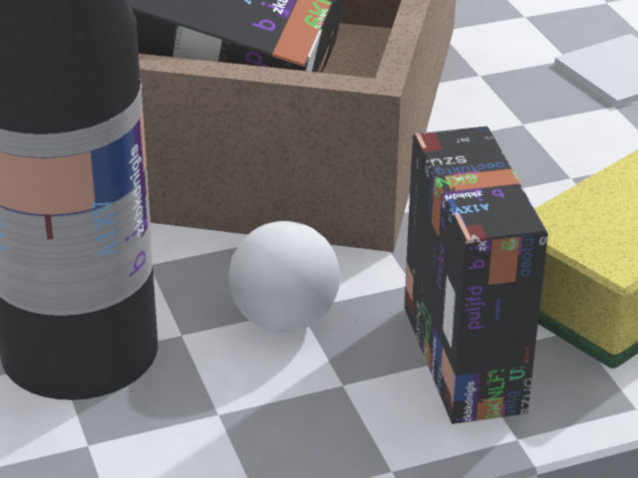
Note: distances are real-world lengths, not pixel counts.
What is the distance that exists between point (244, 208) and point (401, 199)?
66 millimetres

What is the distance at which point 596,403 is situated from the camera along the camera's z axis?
22.82 inches

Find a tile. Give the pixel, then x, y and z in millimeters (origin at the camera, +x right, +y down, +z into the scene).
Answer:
(606,69), at (141, -83, 773)

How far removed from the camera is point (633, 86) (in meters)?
0.760

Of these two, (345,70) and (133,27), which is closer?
(133,27)

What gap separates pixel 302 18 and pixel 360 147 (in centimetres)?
6.4

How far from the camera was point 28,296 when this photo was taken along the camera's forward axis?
21.78 inches

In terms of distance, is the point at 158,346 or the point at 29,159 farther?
the point at 158,346

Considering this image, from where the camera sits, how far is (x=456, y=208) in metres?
0.537

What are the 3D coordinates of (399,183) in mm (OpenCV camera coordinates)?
(33, -23, 644)

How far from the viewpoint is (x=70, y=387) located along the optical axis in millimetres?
575

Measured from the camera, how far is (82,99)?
0.508m

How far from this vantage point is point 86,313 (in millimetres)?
557

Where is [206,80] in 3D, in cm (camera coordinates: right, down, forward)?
(-4.4, -6.3, 62.4)

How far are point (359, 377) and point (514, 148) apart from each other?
0.177 m

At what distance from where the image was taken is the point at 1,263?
1.810ft

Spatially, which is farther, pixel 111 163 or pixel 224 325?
pixel 224 325

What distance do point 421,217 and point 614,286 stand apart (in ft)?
0.246
